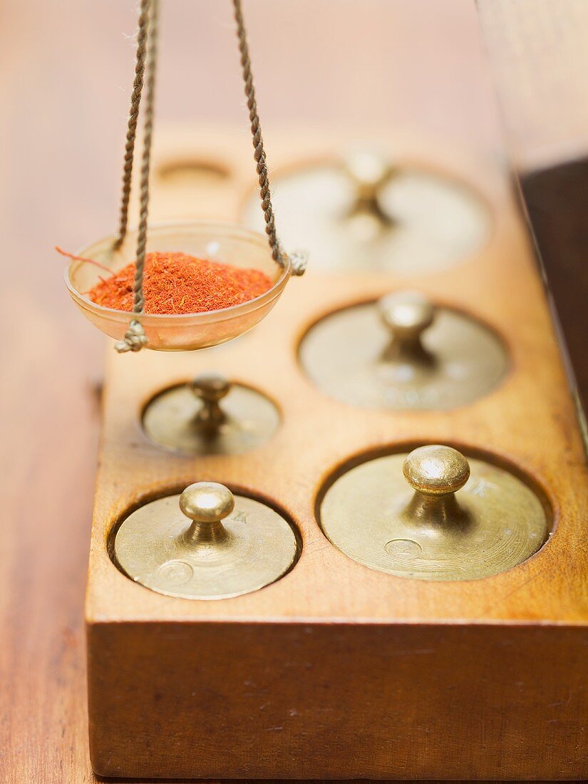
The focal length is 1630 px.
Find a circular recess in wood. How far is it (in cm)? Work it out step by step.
Location: (434, 515)
Opposite edges: (319, 506), (552, 522)
Size in the image = √((552 - 319)² + (522 - 506)²) = 234 px
Actual size ≈ 4.0 cm
Depth = focal length × actual size / size in the image = 1630 × 4.0 / 234 = 27.9 cm
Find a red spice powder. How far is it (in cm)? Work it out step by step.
Location: (182, 285)
Opposite edges: (88, 293), (271, 282)
Size in the image = √((271 - 88)² + (293 - 282)²) = 183 px
Actual size ≈ 3.0 cm
Depth = focal length × actual size / size in the image = 1630 × 3.0 / 183 = 26.7 cm
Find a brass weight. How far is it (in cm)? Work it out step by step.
Location: (375, 216)
Opposite edges: (249, 202), (488, 227)
Size in the image = √((488 - 249)² + (227 - 202)²) = 240 px
Actual size ≈ 5.7 cm
Depth = focal length × actual size / size in the image = 1630 × 5.7 / 240 = 38.7 cm
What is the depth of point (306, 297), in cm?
35.1
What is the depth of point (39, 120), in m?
0.459
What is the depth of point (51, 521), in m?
0.319
